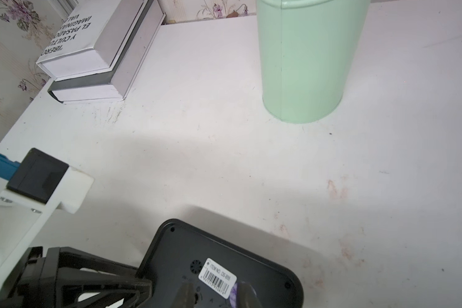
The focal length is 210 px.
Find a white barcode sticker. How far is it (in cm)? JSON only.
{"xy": [216, 277], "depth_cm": 18.7}
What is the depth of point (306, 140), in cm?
26.4
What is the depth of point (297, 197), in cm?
23.7
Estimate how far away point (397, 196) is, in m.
0.210
